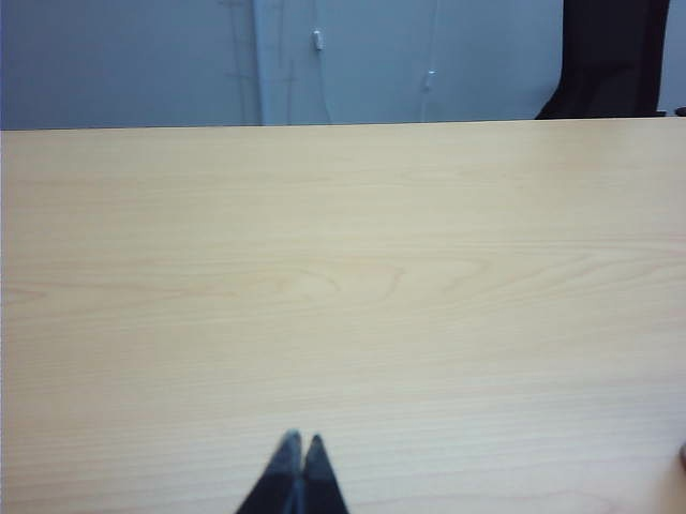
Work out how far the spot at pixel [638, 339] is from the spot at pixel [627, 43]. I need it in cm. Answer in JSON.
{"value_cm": 125.0}
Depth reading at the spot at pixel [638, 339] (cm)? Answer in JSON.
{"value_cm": 33.1}
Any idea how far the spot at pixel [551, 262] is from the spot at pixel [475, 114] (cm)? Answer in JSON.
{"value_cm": 168.5}
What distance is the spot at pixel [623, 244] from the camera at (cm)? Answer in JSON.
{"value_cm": 43.5}
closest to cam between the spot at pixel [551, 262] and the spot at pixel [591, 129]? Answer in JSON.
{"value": "spot at pixel [551, 262]"}
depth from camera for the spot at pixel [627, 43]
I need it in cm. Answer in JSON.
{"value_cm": 127.9}
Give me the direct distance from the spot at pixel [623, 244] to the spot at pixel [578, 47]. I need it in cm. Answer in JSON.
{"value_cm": 129.0}
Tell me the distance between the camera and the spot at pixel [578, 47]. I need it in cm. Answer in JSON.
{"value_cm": 147.4}
